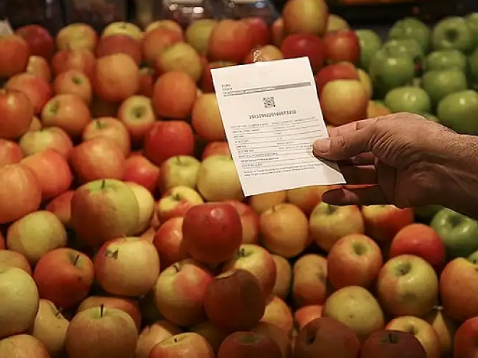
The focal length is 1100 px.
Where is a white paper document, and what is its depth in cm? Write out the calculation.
Location: (274, 124)
Endpoints: (249, 65), (296, 187)
Apparent span = √((296 − 249)² + (187 − 65)²) = 131 px
Actual span ≈ 15.7 cm
Distance from the camera = focal length × actual span / apparent span = 1100 × 15.7 / 131 = 131.8 cm
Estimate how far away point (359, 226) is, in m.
1.642
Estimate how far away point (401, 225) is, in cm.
164.2
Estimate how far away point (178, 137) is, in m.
1.748
